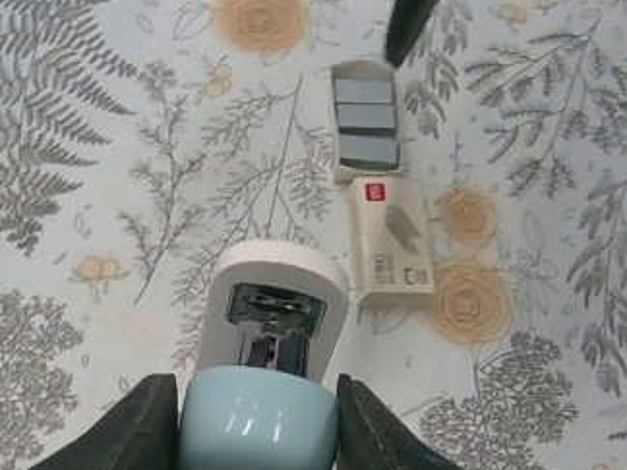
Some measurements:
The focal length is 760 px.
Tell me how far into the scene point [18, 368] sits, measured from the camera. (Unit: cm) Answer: 30.0 centimetres.
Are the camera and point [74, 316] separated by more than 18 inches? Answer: Nope.
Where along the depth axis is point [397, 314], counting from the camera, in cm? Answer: 33.3 centimetres.
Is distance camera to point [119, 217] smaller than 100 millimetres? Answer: Nope.
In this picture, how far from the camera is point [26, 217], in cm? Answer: 32.7 centimetres.
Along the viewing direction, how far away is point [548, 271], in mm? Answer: 350 millimetres.
